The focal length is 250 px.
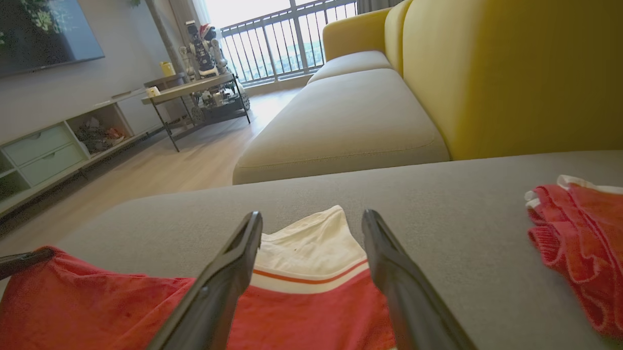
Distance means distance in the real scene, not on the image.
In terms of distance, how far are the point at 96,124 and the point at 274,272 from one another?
2759mm

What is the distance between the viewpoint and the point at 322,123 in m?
0.771

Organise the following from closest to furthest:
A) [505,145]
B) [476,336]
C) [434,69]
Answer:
[476,336] < [505,145] < [434,69]

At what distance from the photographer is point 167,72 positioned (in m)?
2.677

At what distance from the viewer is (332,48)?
2.420m

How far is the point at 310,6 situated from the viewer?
3088mm

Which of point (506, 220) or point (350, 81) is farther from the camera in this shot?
point (350, 81)

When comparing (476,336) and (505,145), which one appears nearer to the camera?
(476,336)

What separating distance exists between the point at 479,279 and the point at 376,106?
26.35 inches

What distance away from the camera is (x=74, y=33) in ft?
6.794

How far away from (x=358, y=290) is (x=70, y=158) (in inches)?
95.55

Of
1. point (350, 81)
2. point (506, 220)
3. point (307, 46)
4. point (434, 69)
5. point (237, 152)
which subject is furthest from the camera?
point (307, 46)

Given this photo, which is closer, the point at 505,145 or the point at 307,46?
the point at 505,145

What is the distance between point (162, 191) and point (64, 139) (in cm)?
103.7

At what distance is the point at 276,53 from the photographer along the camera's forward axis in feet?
11.218

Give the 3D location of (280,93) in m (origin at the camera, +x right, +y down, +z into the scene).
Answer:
(-0.391, -1.034, 3.177)

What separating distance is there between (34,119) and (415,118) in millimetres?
2669

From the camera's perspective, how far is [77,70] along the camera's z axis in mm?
2130

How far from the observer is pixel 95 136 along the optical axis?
209.3 centimetres

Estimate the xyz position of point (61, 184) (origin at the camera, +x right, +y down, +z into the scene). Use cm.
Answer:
(-214.3, 8.0, 206.4)

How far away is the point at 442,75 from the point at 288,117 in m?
0.501

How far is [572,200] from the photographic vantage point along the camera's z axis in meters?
0.219

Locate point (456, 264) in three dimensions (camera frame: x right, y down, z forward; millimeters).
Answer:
(131, 81, 227)
